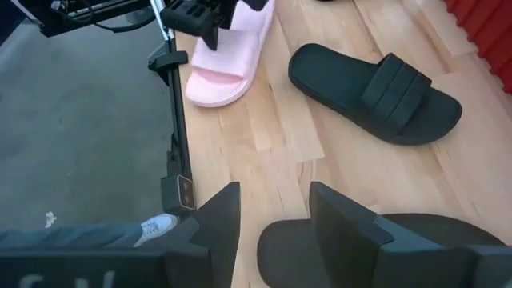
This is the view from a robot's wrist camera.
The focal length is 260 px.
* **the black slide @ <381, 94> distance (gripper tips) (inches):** 10.9
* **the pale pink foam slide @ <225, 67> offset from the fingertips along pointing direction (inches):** 13.1
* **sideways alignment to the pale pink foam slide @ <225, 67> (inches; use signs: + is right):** -2.2
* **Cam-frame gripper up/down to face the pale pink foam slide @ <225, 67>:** up
